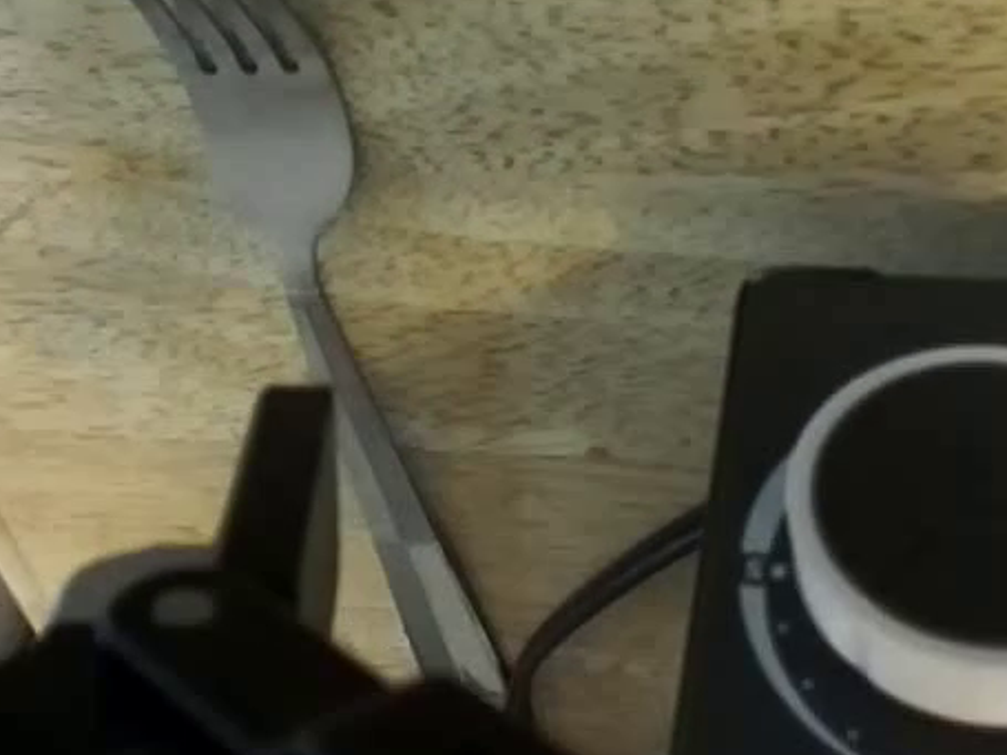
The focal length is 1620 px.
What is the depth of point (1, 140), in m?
0.283
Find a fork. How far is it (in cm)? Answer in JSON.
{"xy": [240, 43], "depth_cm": 24.9}
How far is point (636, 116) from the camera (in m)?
0.245
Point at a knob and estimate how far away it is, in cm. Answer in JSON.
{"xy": [997, 497], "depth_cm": 17.6}
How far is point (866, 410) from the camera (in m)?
0.187
